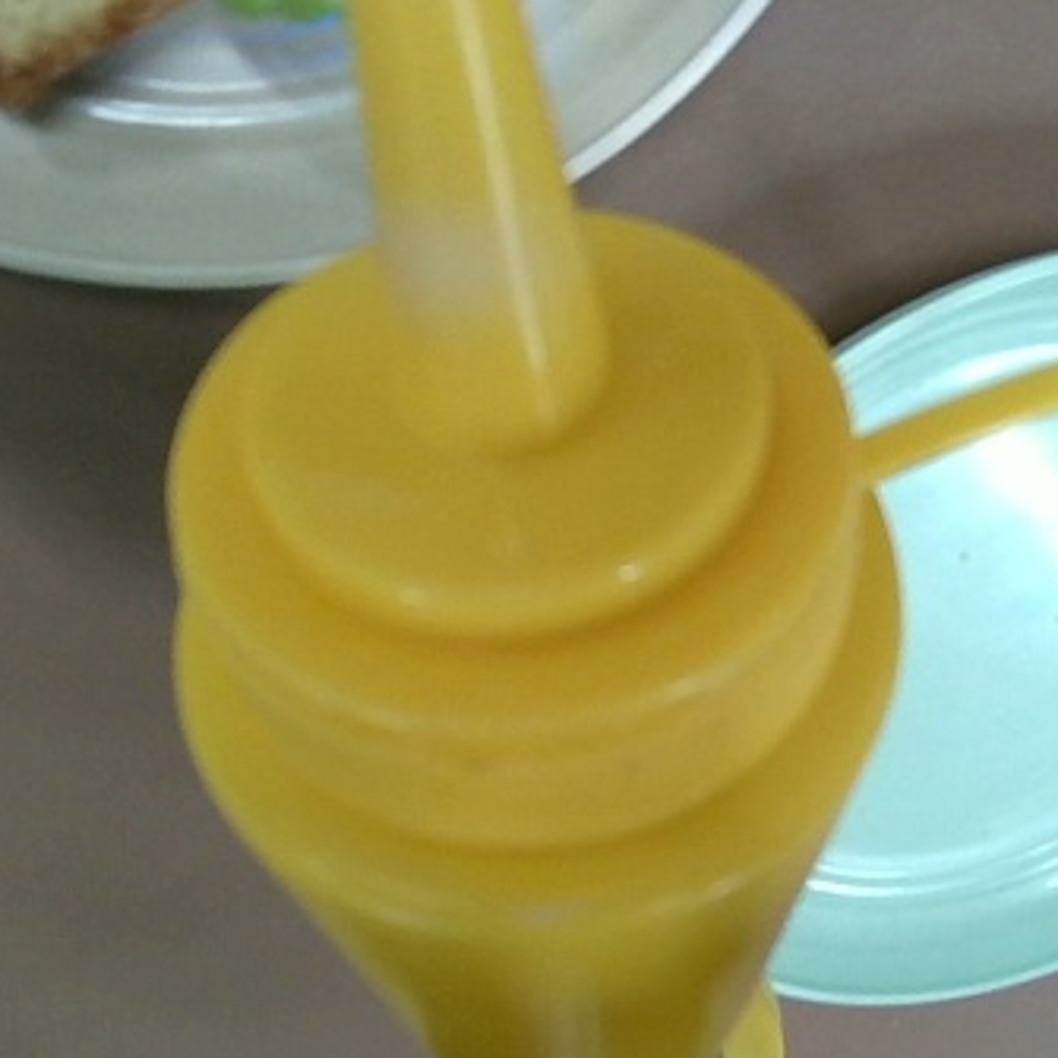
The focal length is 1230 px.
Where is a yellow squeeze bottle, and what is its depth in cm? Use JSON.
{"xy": [538, 626], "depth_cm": 6.6}
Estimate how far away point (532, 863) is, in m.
0.071
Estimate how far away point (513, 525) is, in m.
0.067
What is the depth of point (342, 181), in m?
0.180
